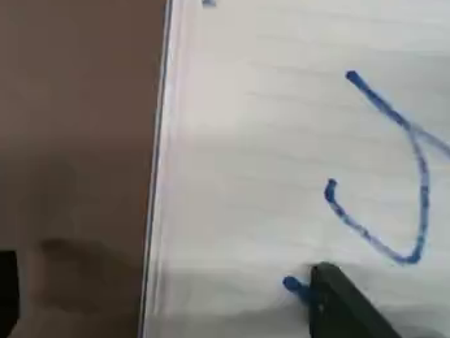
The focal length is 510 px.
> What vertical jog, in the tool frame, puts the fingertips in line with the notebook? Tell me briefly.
5.3 cm up in the tool frame.
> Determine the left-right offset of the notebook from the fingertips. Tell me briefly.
5.9 cm to the right, roughly.
